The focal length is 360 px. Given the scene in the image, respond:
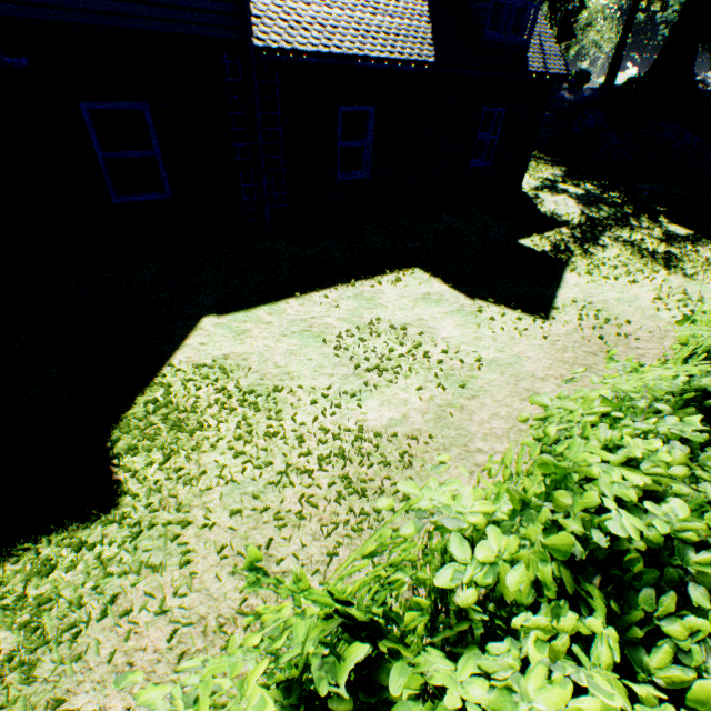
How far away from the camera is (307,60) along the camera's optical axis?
692cm

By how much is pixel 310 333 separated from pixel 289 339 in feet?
1.18

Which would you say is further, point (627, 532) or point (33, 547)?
point (33, 547)

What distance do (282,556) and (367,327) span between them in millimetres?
3734

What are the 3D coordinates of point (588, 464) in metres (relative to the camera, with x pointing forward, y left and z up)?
(1.35, -0.88, -0.42)

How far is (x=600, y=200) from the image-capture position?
39.4 feet

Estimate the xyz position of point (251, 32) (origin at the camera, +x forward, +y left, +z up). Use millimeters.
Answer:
(6457, 1887, 5862)

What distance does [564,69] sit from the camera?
11266mm

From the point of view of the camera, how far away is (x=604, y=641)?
3.49 ft

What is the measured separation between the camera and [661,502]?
4.95 ft

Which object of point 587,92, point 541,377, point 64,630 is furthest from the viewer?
point 587,92

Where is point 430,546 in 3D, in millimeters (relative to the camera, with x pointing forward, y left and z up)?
(2531, -534, -1357)

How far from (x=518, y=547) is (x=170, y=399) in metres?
4.26

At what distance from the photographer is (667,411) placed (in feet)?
6.74

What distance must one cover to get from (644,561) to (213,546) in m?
3.98

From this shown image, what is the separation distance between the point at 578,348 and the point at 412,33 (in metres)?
8.33

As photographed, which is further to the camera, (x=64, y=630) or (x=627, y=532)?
(x=64, y=630)

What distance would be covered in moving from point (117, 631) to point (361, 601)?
2389 millimetres

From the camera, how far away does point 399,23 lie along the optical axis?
330 inches

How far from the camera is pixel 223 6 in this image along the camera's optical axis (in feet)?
20.2

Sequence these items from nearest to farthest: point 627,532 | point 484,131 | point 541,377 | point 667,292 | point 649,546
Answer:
point 627,532 → point 649,546 → point 541,377 → point 667,292 → point 484,131

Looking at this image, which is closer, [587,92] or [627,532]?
[627,532]

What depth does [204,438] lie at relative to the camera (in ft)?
13.2
